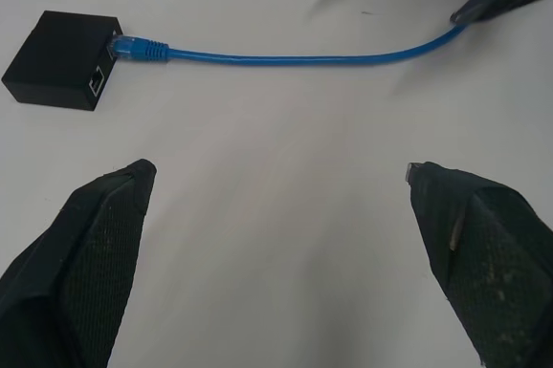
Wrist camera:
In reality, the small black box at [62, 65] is 0.05 meters wide.
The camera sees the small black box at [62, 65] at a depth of 0.20 meters.
